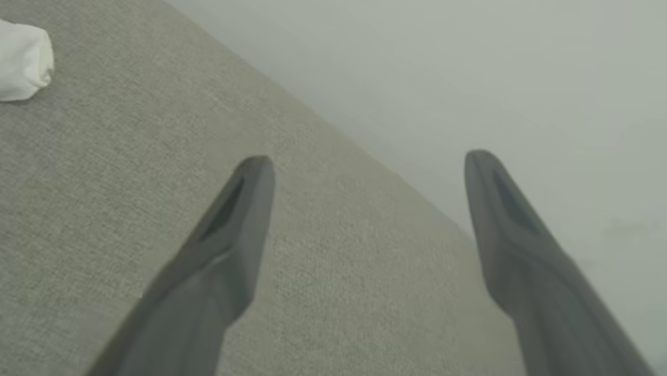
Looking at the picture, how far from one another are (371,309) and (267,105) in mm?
190

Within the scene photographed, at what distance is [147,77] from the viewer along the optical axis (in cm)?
32.2

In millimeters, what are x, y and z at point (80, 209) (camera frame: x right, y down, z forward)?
(-114, 9, 234)

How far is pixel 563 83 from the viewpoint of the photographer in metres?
0.635

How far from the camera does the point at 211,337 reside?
0.079 m

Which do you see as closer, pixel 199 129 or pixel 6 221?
pixel 6 221

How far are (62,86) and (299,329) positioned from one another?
183 mm

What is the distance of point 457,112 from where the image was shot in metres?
0.668

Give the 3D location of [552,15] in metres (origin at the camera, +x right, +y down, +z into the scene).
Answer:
(0.282, -0.222, 0.575)

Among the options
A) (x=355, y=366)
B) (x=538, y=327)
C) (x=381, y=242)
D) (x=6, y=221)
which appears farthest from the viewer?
(x=381, y=242)

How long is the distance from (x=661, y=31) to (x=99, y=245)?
2.263 feet

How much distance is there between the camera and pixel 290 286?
0.295 meters

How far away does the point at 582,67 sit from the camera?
61.9 cm

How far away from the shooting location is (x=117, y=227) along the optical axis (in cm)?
24.2

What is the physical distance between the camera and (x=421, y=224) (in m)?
0.472

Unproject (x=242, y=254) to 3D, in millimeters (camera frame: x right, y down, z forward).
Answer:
(-15, 11, 85)

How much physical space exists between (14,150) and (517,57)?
0.567 meters

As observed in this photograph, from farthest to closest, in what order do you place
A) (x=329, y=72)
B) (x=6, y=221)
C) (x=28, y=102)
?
(x=329, y=72), (x=28, y=102), (x=6, y=221)

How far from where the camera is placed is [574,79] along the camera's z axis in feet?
2.069

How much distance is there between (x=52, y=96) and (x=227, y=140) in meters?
0.108

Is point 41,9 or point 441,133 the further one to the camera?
point 441,133

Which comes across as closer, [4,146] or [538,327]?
[538,327]

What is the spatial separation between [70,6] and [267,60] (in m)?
0.324
